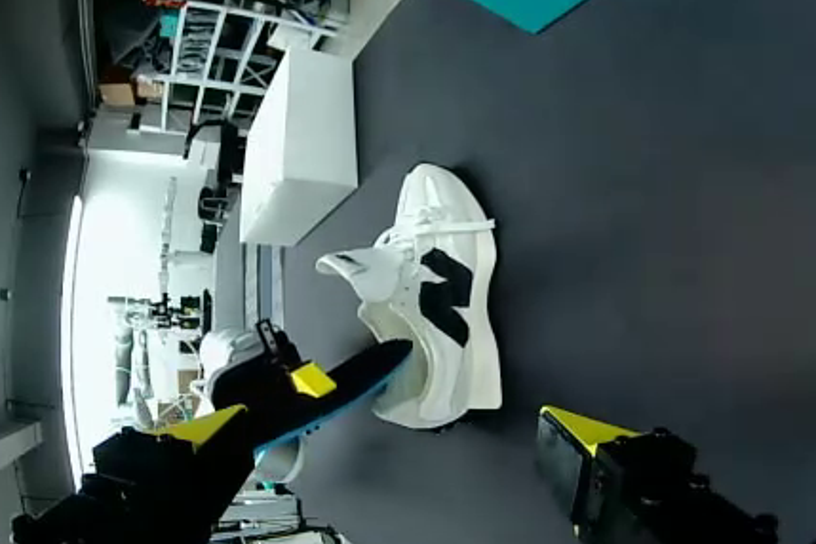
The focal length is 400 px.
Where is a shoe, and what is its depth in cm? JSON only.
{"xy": [419, 284], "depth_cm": 37.9}
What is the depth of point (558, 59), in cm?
33.5
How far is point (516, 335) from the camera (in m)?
0.378
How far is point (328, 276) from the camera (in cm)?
79.5
